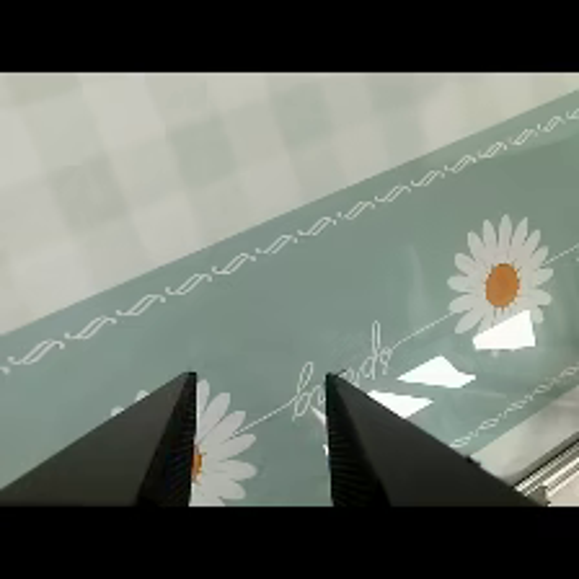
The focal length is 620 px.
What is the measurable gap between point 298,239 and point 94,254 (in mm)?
141

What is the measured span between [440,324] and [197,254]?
21.5 centimetres

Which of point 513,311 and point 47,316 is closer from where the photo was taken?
point 47,316

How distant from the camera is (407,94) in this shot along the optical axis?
45.9 centimetres

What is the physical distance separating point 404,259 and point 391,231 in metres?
0.026

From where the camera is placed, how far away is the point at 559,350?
1.869 feet

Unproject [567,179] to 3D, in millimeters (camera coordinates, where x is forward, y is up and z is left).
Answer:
(543, 105, -260)

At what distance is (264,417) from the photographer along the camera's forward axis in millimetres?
445

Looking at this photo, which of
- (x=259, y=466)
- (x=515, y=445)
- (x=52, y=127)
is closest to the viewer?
(x=52, y=127)

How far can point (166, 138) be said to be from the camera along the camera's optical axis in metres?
0.389

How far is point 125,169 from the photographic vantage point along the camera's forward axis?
38.1 cm

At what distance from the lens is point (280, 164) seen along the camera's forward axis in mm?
424

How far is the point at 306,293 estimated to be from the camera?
1.462 ft

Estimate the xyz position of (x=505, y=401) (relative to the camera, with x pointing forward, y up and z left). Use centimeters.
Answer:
(54.9, -9.1, -20.8)

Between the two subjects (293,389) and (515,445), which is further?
(515,445)

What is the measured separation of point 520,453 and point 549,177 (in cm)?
24.9

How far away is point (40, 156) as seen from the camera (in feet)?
1.180

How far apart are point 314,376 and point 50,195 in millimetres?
221

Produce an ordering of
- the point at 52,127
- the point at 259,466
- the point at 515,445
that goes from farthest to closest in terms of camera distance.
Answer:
1. the point at 515,445
2. the point at 259,466
3. the point at 52,127

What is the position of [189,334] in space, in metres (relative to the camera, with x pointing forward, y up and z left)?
(0.412, -0.023, 0.053)

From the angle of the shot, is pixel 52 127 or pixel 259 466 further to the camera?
pixel 259 466

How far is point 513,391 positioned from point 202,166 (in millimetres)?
343

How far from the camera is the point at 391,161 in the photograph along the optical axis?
1.513ft
